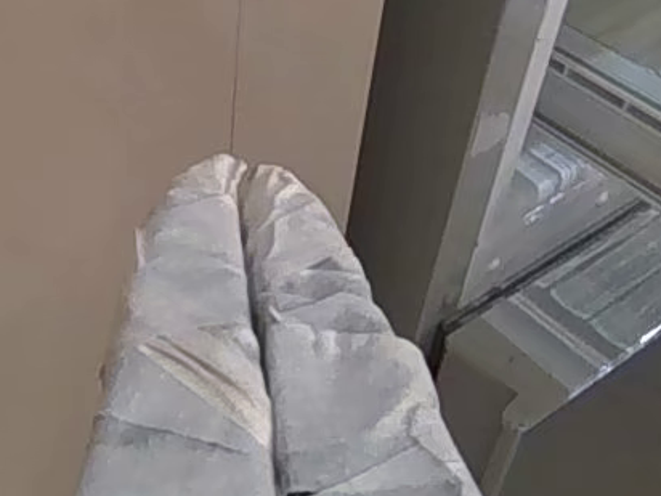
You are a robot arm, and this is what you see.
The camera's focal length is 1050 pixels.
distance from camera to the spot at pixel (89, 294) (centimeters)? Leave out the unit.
36.4
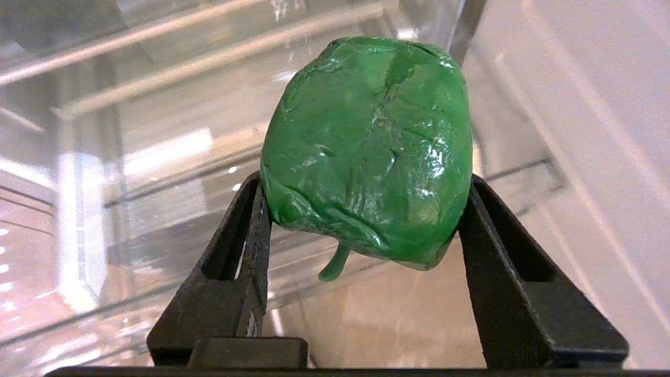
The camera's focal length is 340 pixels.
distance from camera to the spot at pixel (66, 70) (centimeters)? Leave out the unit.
31.4
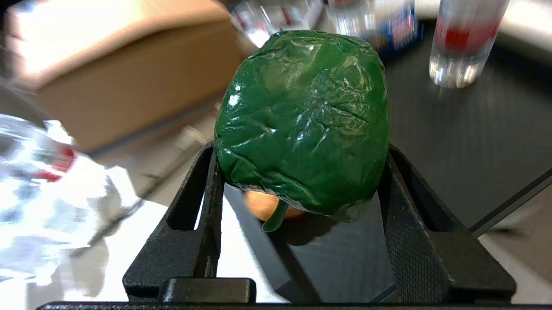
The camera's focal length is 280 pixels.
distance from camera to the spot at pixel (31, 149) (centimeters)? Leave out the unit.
42.9
